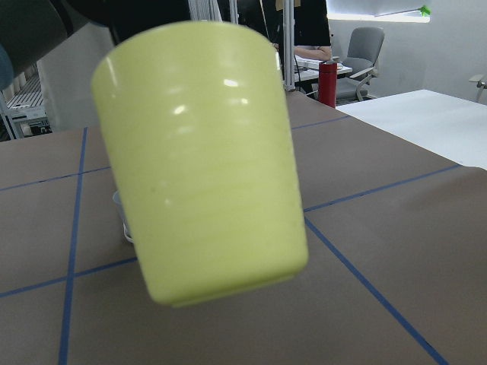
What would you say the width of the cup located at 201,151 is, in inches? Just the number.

3.1

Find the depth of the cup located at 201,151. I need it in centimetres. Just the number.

13.0

